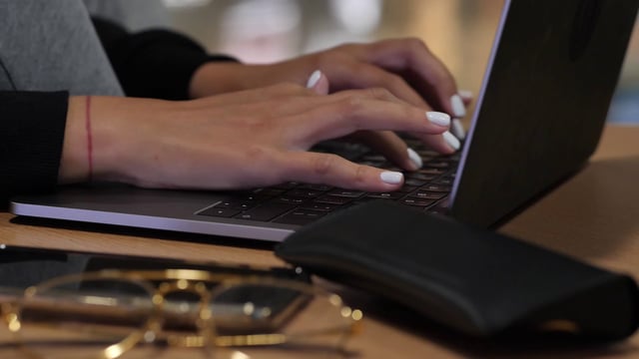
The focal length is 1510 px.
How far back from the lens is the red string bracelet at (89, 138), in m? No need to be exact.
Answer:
roughly 0.79 metres
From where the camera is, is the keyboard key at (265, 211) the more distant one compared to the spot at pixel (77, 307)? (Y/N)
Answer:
Y
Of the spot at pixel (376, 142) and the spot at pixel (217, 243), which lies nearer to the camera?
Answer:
the spot at pixel (217, 243)
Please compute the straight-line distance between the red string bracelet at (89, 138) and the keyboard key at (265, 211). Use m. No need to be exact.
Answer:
roughly 0.11 metres
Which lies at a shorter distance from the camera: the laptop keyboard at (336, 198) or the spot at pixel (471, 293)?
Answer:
the spot at pixel (471, 293)
